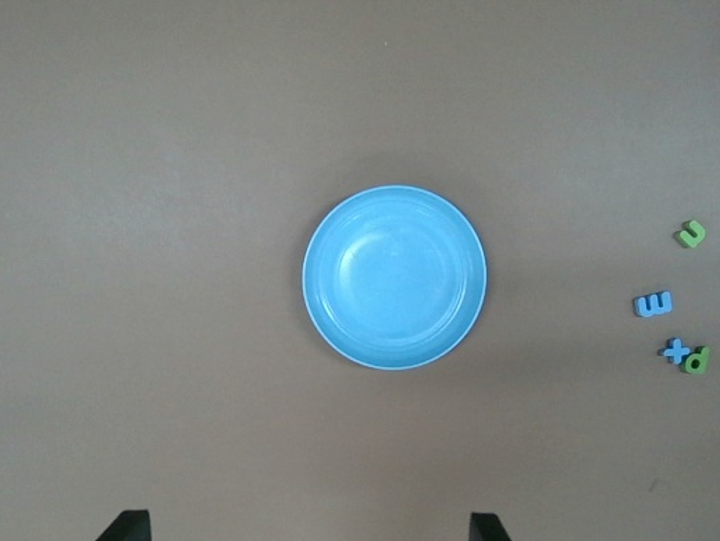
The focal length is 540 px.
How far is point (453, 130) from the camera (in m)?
0.581
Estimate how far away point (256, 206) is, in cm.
59.8
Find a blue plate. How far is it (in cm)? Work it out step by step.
Position in the image: (396, 267)
Opposite edges: (394, 185), (394, 369)
Apparent size = 369 − 185 = 184 px
True size ≈ 20.0 cm
Distance from the camera = focal length × true size / apparent size = 540 × 20.0 / 184 = 58.7 cm
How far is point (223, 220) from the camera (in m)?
0.601
